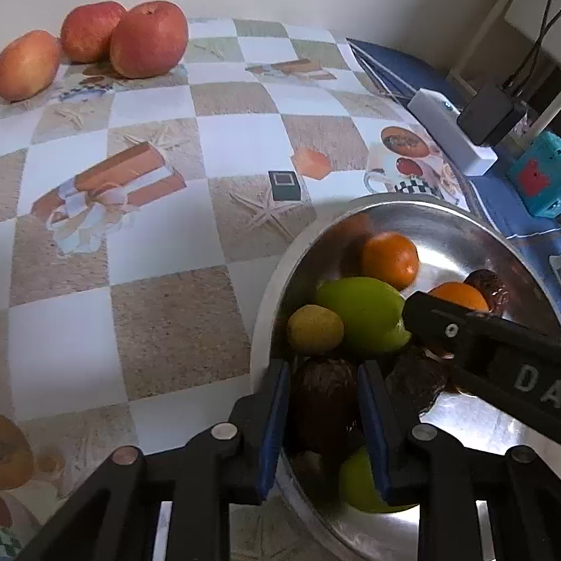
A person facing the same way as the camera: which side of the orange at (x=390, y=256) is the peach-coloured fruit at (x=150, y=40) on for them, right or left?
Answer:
left
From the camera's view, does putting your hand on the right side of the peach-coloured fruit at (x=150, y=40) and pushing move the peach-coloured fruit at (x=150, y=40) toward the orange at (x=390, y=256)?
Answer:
no
